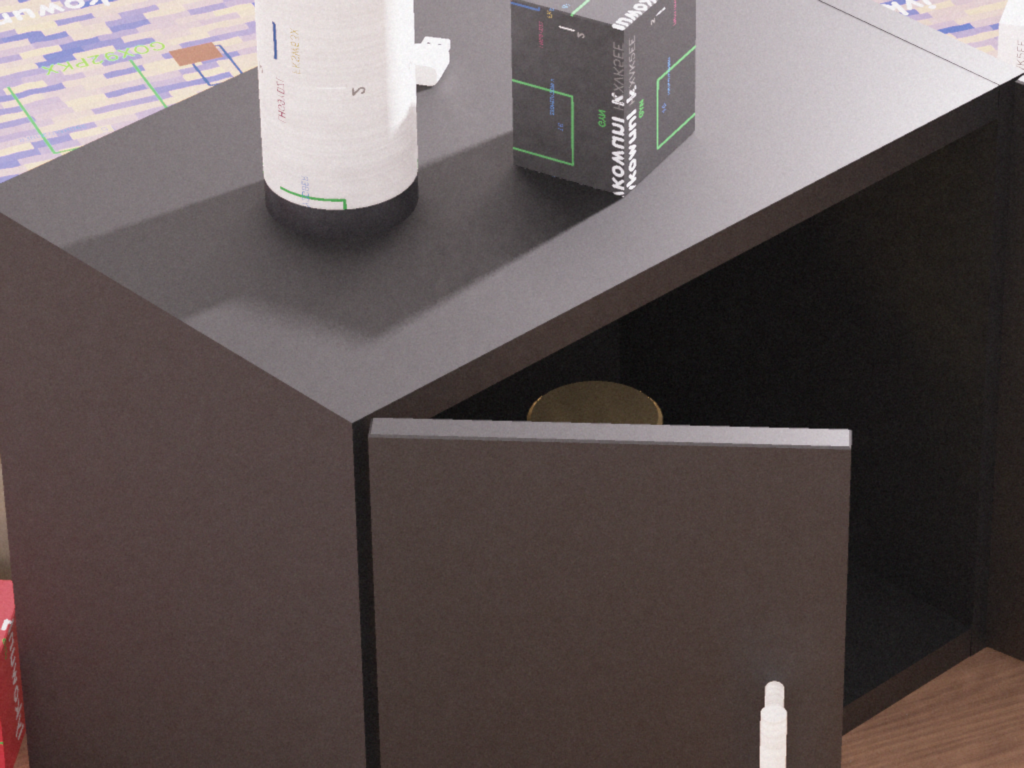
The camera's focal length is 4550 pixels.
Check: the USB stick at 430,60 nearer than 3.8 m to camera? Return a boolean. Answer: True
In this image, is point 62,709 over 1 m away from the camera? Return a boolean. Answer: True
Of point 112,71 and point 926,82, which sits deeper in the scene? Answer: Point 112,71.
